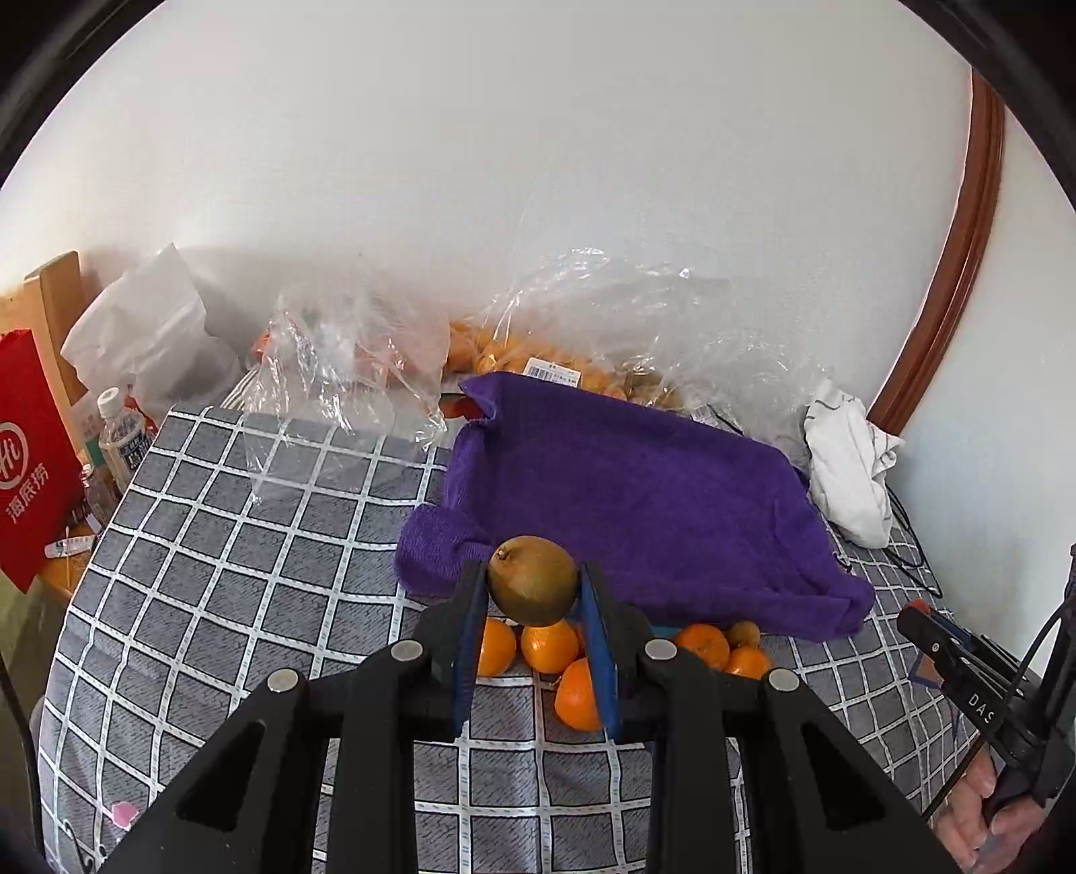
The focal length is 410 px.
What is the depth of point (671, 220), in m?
0.403
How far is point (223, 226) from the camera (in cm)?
35.7
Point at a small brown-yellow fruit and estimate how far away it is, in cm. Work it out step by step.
Position in the image: (532, 575)
Endpoints: (491, 558), (573, 602)
Size in pixels = √((573 − 491)² + (602 − 558)²) = 93 px
Actual size ≈ 2.6 cm
Depth = focal length × actual size ÷ size in pixels = 410 × 2.6 ÷ 93 = 11.5 cm
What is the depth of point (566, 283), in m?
0.412
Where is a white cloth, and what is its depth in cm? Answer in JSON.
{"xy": [853, 453], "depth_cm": 38.1}
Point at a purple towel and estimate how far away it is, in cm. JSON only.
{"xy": [697, 520], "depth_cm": 33.9}
